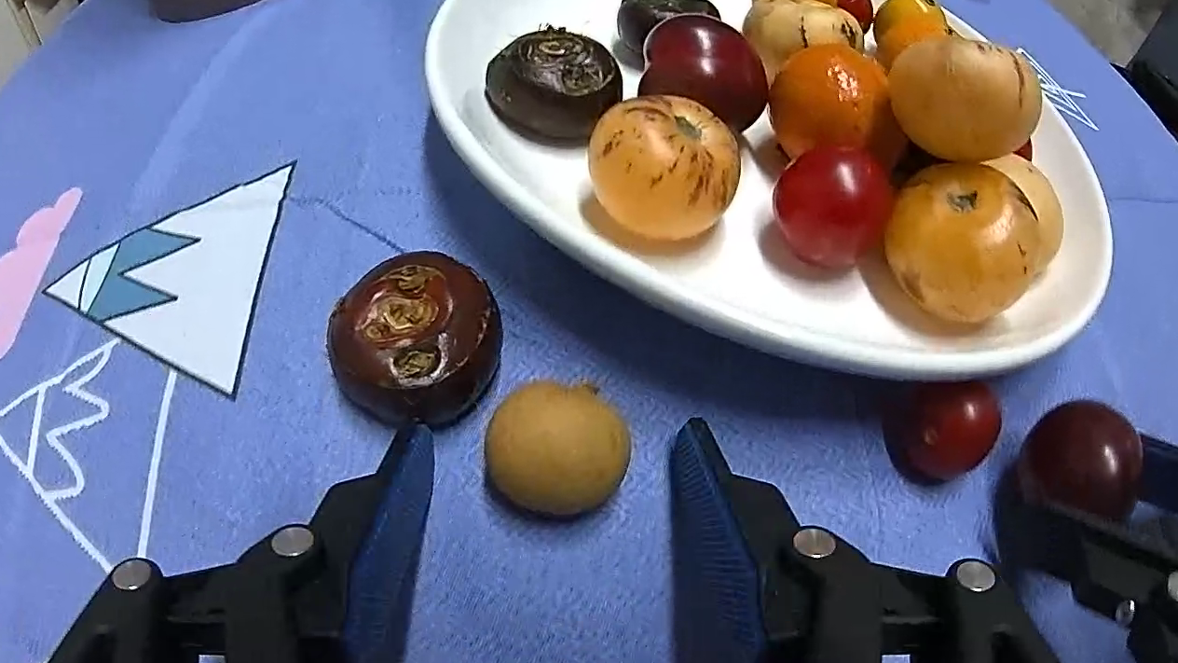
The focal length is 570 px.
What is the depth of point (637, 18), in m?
0.19
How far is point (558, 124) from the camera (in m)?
0.17
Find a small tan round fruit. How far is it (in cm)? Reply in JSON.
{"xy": [557, 448], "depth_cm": 10.3}
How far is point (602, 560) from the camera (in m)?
0.11
